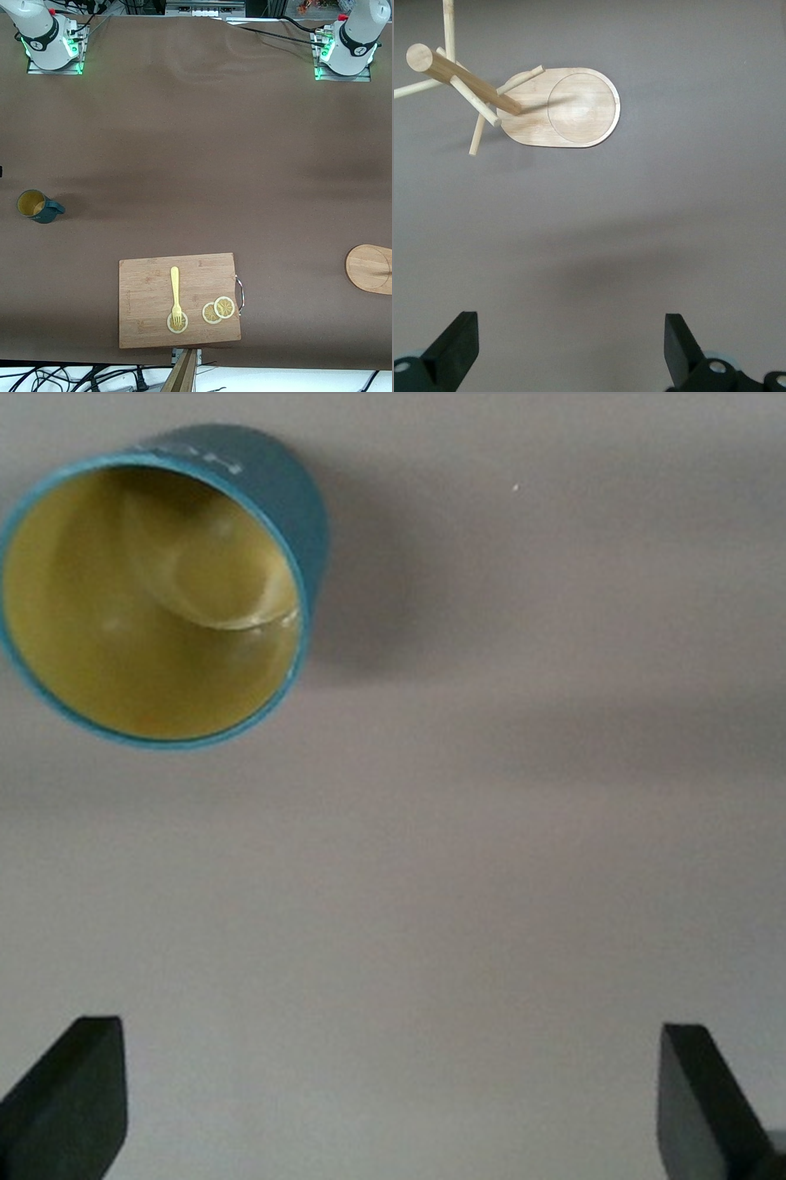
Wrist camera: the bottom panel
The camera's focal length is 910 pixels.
[INFO] jaw alignment to the cup located at (163,587) (metres; positive means right and down): [-0.096, -0.084]
[INFO] the cup located at (163,587) approach depth from the jaw tips (metres): 0.182
